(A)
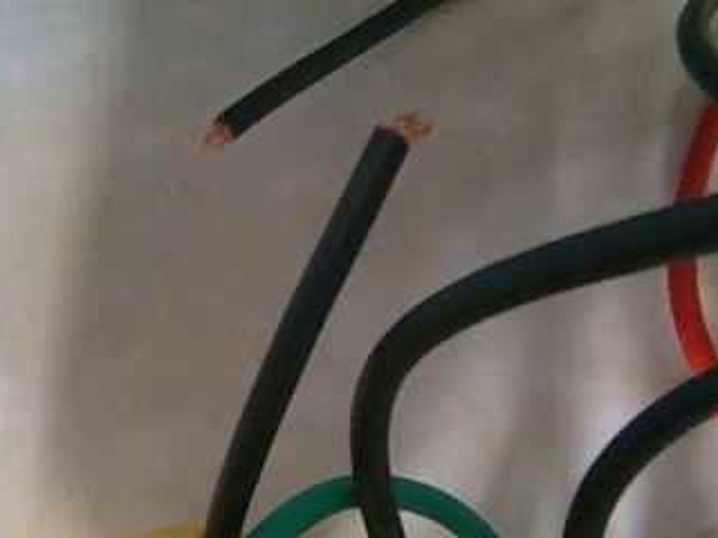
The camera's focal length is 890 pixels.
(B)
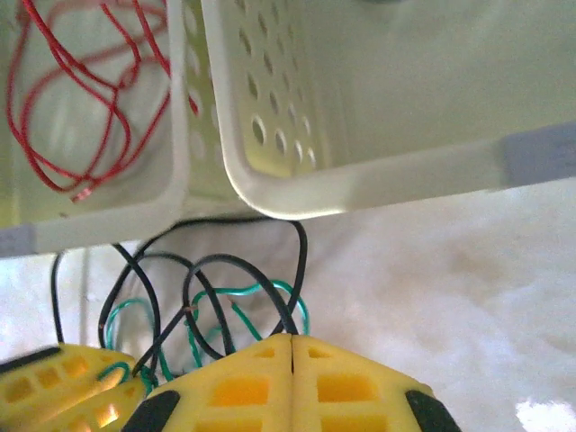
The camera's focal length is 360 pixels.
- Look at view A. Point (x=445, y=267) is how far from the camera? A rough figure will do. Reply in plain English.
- Roughly 11 cm from the viewpoint.
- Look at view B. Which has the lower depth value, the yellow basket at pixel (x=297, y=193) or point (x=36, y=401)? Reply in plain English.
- That's the yellow basket at pixel (x=297, y=193).
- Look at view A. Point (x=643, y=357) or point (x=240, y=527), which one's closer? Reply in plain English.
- Point (x=240, y=527) sits closer.
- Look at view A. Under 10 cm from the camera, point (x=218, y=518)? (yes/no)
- yes
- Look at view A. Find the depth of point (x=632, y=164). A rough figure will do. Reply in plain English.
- About 12 cm.
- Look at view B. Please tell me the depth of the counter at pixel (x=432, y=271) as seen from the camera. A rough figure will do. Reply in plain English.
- About 15 cm from the camera.
